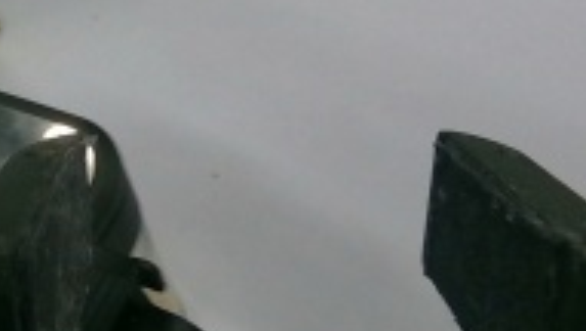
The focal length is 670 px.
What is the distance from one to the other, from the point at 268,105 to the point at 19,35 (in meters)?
0.125

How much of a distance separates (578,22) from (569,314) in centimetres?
21.2

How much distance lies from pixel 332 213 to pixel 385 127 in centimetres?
4.0

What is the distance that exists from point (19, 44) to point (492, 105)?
0.197 m

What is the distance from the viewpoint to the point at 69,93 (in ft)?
0.860

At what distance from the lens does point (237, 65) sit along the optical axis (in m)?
0.263

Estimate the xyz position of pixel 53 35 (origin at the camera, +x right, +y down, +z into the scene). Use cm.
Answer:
(-10.6, -5.8, 28.4)

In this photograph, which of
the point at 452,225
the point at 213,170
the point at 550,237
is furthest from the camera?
the point at 213,170

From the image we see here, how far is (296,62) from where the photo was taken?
26.2cm

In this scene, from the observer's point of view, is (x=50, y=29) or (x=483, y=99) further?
(x=50, y=29)

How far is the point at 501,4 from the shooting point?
27.1 centimetres

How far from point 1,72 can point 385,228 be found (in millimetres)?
175

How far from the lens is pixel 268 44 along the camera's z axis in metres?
0.268

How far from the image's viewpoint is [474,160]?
9.5cm

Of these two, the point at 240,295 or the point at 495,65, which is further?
the point at 495,65

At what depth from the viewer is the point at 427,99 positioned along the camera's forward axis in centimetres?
24.5

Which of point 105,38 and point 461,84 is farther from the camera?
point 105,38

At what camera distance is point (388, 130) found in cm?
23.8

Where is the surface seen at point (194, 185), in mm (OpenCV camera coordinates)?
(-35, 7, 231)

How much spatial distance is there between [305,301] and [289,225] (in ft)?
0.089

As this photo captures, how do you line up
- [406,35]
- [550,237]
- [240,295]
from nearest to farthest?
1. [550,237]
2. [240,295]
3. [406,35]

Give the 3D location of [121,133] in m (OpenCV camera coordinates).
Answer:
(-0.065, -0.012, 0.247)

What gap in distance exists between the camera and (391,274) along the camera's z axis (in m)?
0.206
